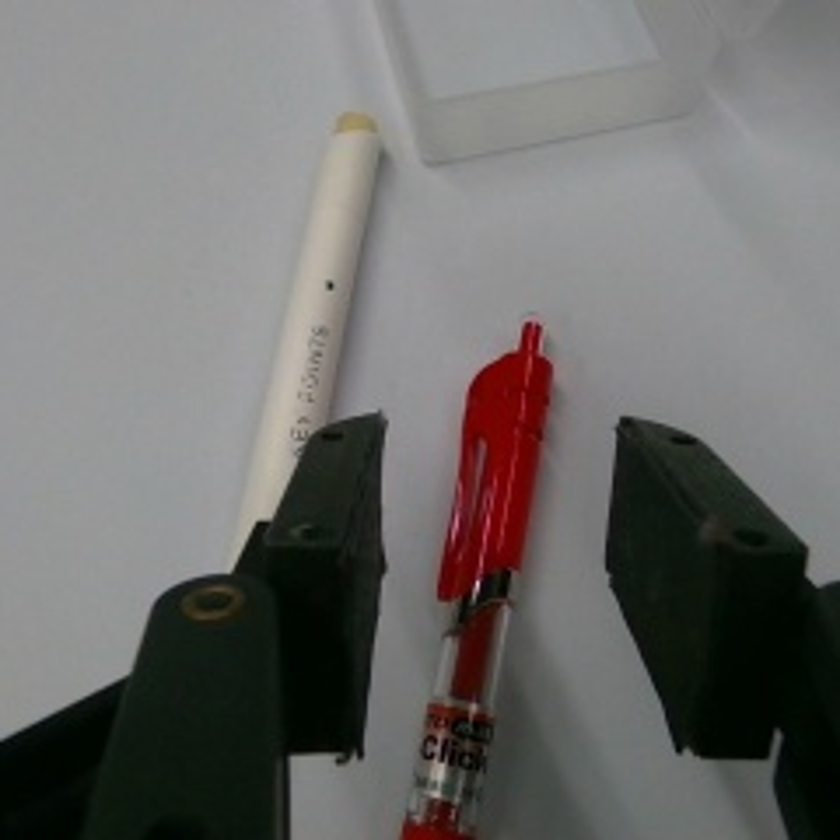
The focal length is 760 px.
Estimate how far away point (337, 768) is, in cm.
13.1
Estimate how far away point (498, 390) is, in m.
0.15
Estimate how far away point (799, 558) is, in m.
0.07
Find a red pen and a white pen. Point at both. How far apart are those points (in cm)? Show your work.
Red pen: at (491, 484), depth ≈ 14.2 cm
White pen: at (306, 355), depth ≈ 15.2 cm
Offset across the image ≈ 4.4 cm
Depth offset = 15.2 - 14.2 = 1.0 cm
Total distance = √(offset across the image² + depth offset²) = √(4.4² + 1.0²) = 4.5 cm
